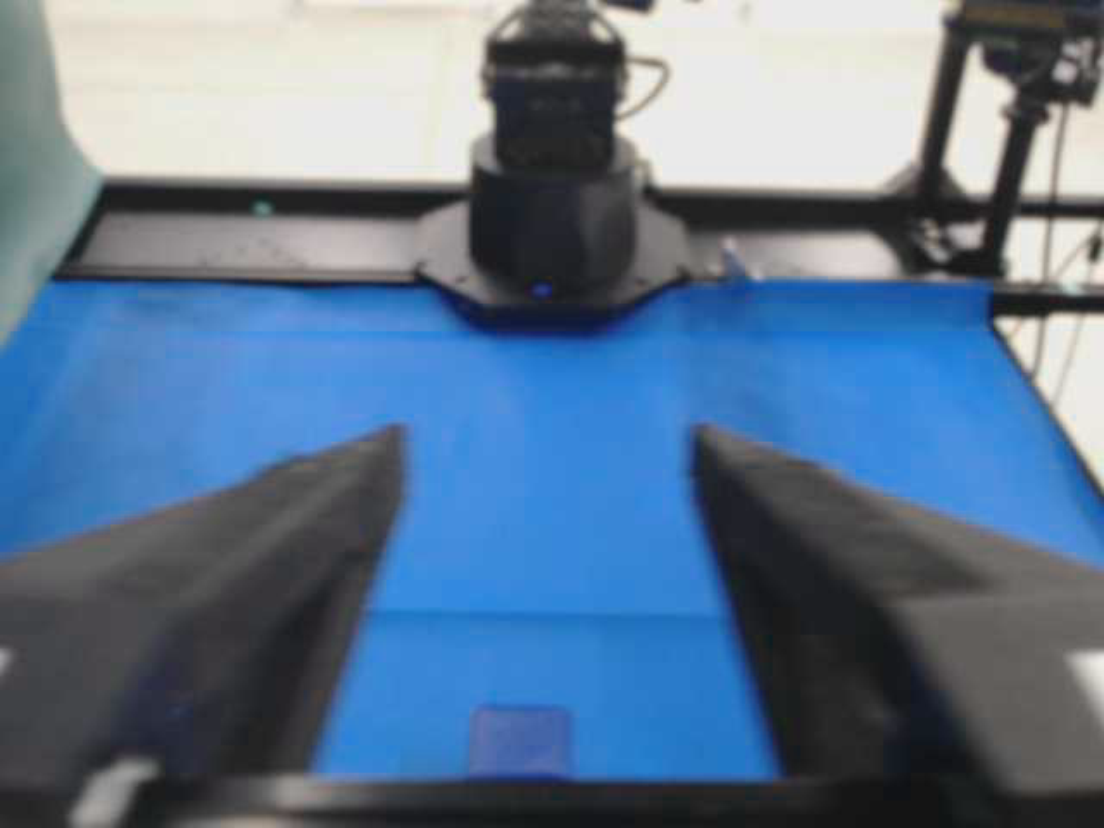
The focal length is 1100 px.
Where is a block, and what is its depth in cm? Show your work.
Position in the image: (520, 740)
Endpoints: (470, 740), (571, 740)
Apparent size = 571 - 470 = 101 px
Real size ~ 3.8 cm
Distance from the camera = focal length * real size / apparent size = 1100 * 3.8 / 101 = 41.4 cm
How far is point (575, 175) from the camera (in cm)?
72.4
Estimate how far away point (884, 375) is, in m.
0.701
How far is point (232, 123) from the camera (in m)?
2.719
